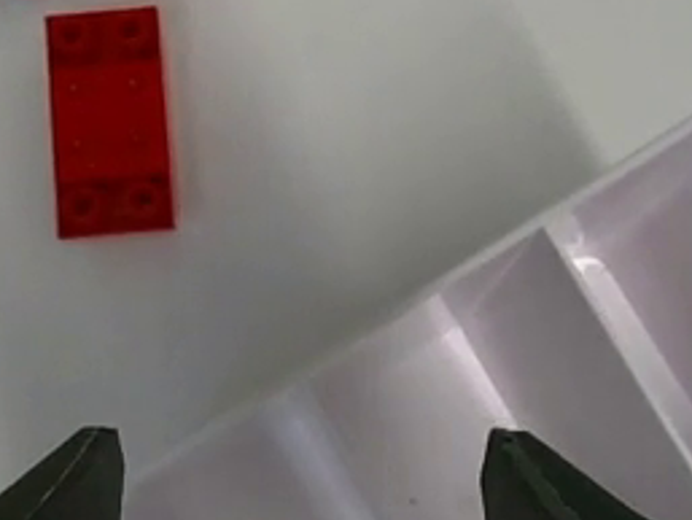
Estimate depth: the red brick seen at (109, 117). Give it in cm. around 28.6 cm
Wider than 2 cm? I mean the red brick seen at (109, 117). yes
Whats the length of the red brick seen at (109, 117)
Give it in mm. around 62 mm
